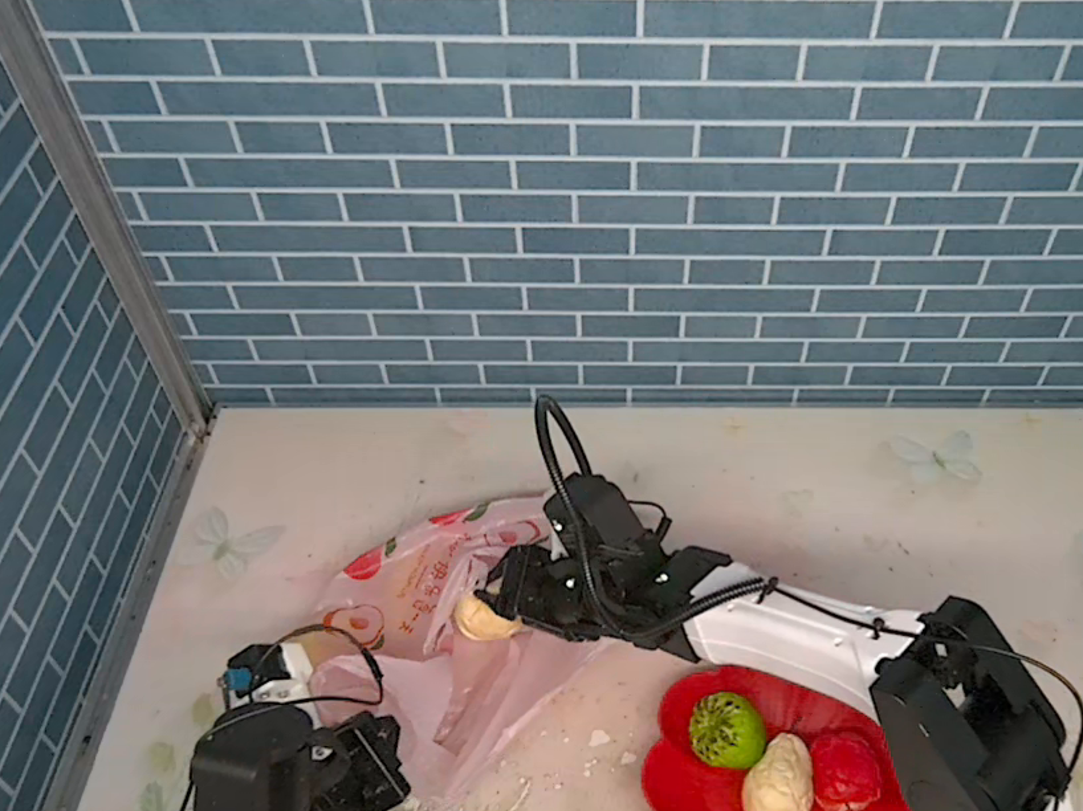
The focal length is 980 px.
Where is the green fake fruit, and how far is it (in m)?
(728, 732), 0.878 m
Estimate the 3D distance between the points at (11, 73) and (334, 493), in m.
0.513
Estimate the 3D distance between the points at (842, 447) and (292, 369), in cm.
69.7
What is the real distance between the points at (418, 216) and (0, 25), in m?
0.399
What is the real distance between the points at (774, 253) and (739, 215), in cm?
6.7
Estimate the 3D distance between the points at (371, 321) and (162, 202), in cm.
25.2
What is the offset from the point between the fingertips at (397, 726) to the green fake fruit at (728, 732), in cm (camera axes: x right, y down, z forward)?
27.5, 2.8, 9.9
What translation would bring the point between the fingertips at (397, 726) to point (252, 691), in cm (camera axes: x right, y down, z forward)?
-7.2, -5.1, -11.4
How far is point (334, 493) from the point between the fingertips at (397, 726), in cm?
44.8
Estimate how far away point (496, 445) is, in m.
1.218
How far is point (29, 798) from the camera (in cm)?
92.9
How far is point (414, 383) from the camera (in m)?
1.244
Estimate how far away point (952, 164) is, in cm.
101.7
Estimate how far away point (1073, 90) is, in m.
0.949
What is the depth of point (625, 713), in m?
0.967
